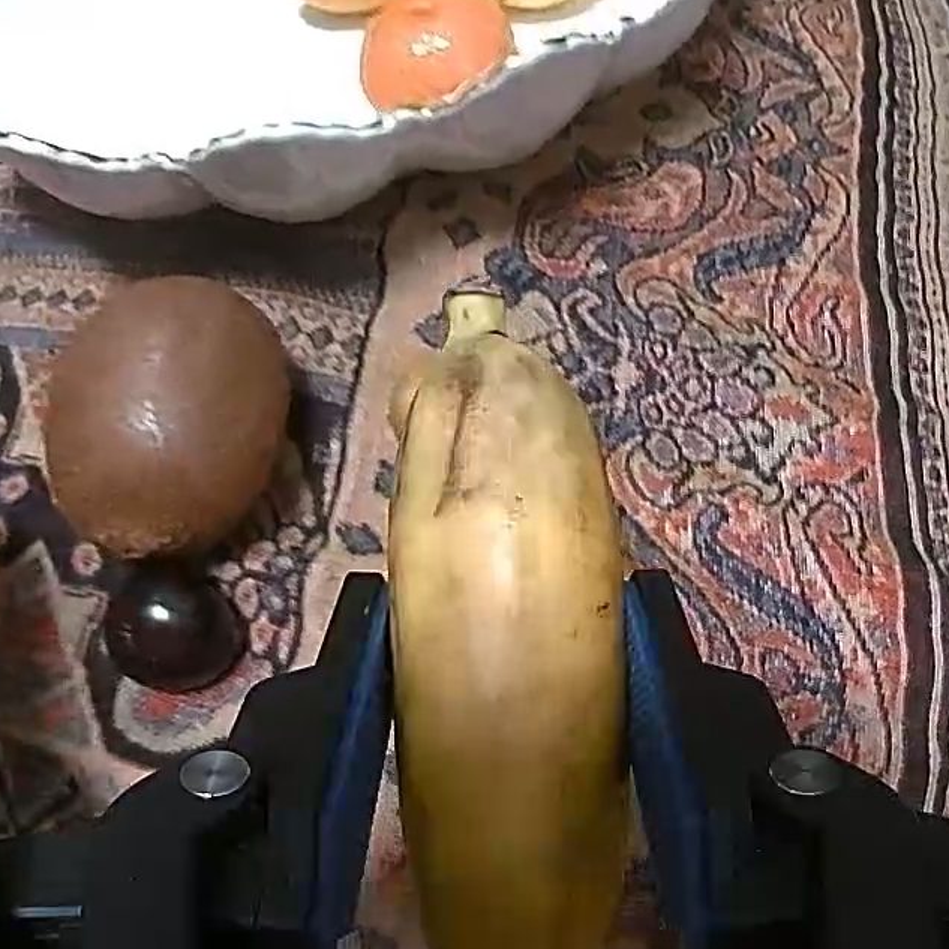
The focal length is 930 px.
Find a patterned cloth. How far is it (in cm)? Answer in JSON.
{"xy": [802, 260], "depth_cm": 24.0}
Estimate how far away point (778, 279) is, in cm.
23.7
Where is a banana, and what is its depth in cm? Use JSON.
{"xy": [502, 516], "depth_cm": 10.9}
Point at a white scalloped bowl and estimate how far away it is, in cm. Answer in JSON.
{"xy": [102, 42], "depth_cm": 30.8}
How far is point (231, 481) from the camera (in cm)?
18.1
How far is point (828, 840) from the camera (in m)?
0.066
